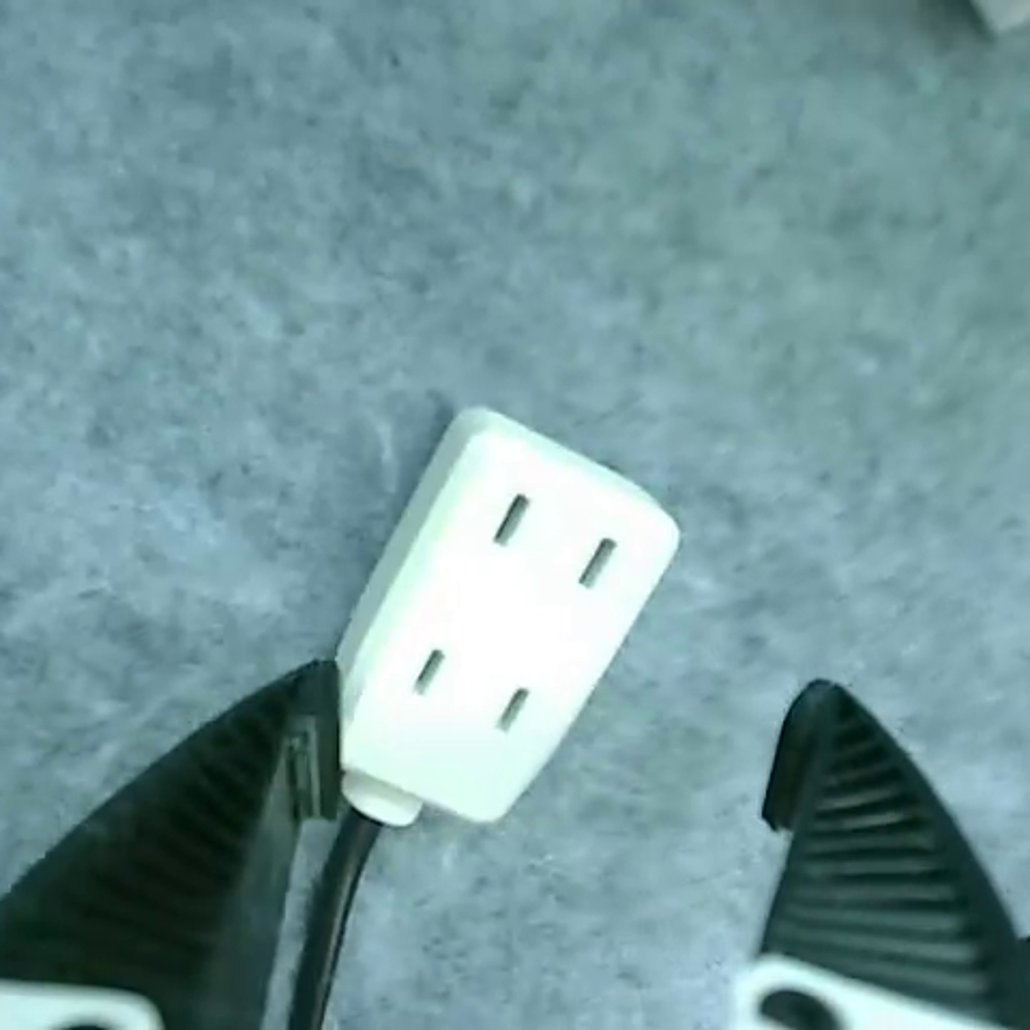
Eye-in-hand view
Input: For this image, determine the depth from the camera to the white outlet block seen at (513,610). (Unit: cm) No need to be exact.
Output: Roughly 12 centimeters from the viewpoint.
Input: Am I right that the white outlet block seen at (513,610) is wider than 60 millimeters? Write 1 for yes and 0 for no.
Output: 0
